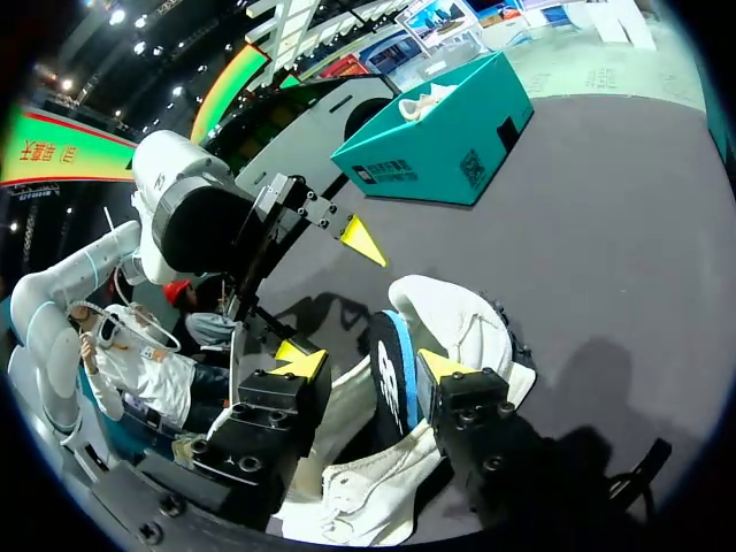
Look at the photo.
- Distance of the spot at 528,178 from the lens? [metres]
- about 0.264 metres
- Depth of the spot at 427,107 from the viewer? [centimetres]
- about 43.8 centimetres
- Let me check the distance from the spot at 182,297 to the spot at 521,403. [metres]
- about 1.907 metres
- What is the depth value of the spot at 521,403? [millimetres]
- about 137 millimetres
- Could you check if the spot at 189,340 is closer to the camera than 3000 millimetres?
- yes
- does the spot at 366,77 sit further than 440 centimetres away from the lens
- no
